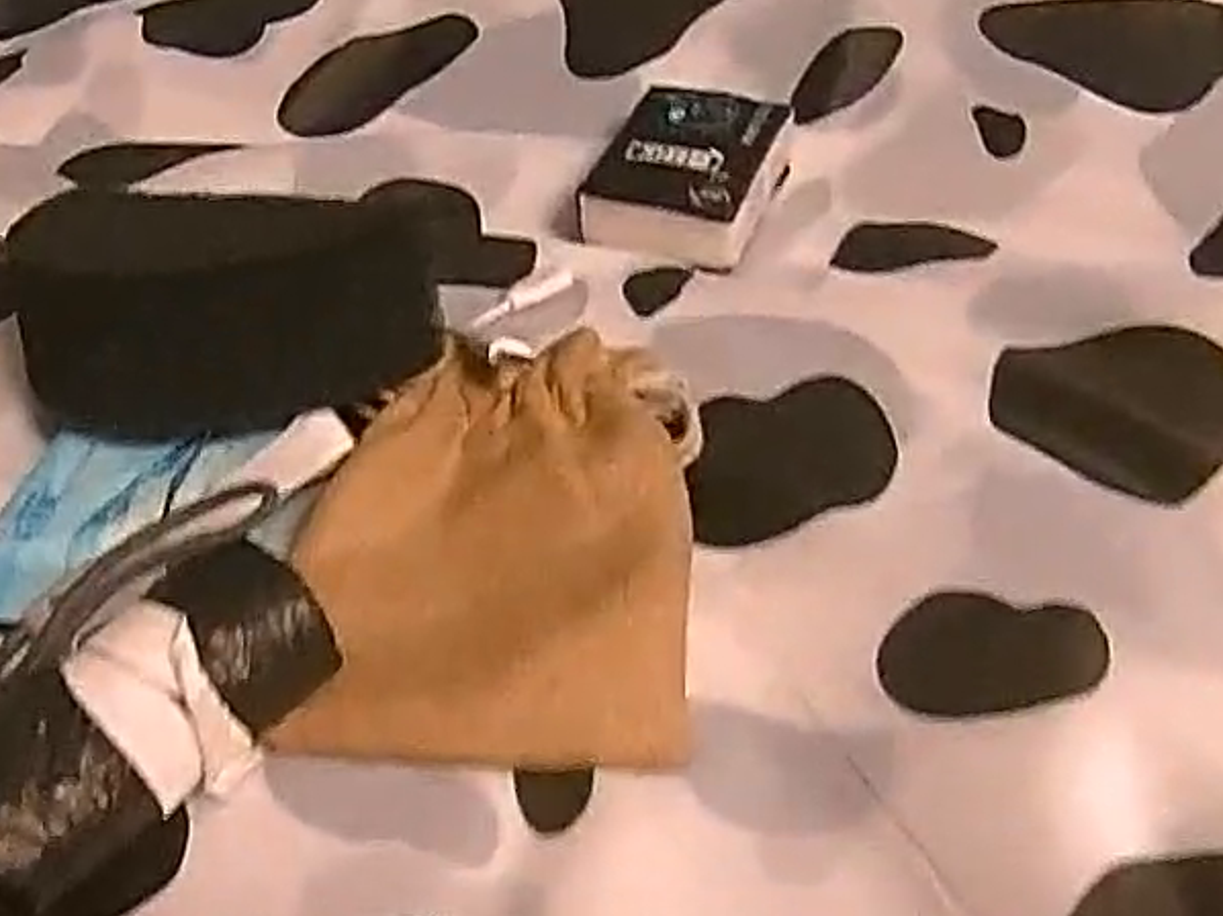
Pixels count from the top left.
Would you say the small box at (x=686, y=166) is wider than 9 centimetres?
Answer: no
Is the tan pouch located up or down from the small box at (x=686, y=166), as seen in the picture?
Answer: down
